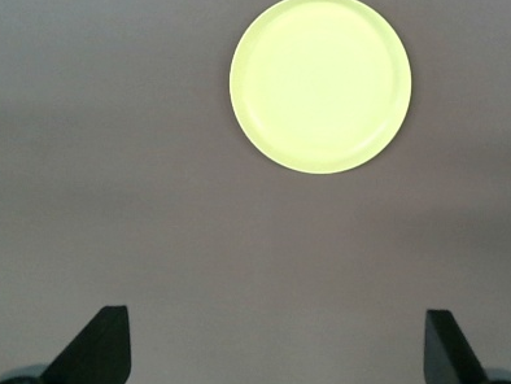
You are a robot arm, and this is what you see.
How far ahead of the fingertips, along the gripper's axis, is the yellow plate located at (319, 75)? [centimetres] 37.4
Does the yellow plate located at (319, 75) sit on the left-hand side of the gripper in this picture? No.
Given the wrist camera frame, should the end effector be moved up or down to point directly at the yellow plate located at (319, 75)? up
